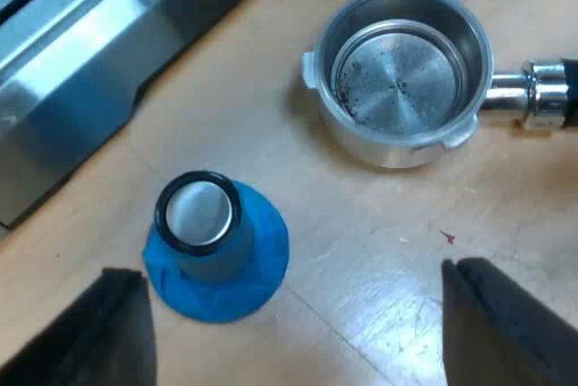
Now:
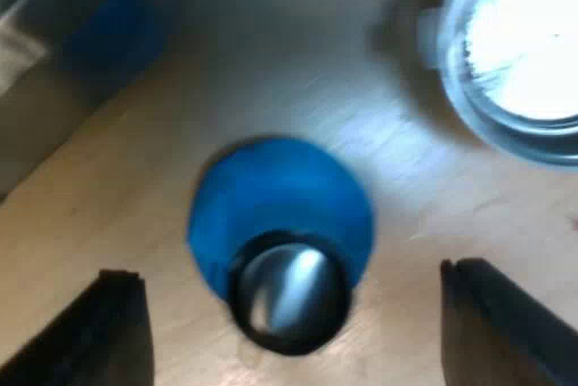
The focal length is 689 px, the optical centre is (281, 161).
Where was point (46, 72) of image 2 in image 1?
[33, 117]
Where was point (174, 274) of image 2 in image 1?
hidden
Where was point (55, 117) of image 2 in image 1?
[38, 164]
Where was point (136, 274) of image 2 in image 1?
on the gripper
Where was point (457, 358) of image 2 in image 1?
on the gripper
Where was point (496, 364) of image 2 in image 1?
on the gripper
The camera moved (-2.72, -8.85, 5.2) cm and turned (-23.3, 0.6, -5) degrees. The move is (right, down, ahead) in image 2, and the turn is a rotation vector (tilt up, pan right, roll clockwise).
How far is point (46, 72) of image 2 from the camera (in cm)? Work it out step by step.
Match in image 1: (33, 117)
Lens distortion: small
Without the rotation = (33, 117) rotated by (23.3, -0.6, 5) degrees = (11, -216)
Disparity in y = -216 - 72 = -288 px
Pixels from centre = -216 - 161 = -377 px
Depth = (focal length * move down - pixels from centre * move ahead) / disparity = (689 * (-8.85) - (-377) * 5.2) / (-288) = (-6097.65 - (-1960.4)) / (-288) = -4137.25 / (-288) = 14.4 cm
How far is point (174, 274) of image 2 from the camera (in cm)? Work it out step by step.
Match in image 1: hidden, so can't triangulate
Depth by eye ~ 19.8 cm
